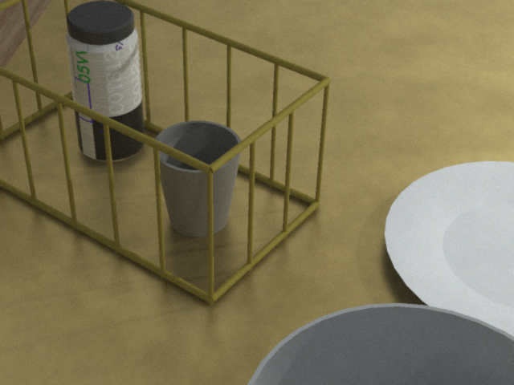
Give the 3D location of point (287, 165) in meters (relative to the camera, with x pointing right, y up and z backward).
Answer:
(0.025, 0.022, -0.751)

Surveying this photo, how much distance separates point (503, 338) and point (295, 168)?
14.02 inches

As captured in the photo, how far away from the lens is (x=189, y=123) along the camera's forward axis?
31.32 inches

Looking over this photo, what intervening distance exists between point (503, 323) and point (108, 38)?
1.338 feet

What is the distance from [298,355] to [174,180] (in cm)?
23.5

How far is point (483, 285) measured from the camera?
0.753 meters

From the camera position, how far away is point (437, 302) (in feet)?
2.369

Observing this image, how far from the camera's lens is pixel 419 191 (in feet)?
2.736

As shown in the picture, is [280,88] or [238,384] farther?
[280,88]

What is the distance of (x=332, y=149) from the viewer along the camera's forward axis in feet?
2.972

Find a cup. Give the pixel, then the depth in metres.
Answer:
(193, 184), 0.750 metres

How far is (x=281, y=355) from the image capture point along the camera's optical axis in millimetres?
553

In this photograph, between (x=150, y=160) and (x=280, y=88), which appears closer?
(x=150, y=160)

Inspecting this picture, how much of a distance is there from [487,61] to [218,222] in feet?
1.412

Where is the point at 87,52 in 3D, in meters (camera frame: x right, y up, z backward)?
(-0.149, 0.123, -0.800)

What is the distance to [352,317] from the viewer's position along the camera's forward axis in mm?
576

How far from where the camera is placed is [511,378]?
0.570 m

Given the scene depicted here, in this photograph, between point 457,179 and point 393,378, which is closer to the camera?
point 393,378
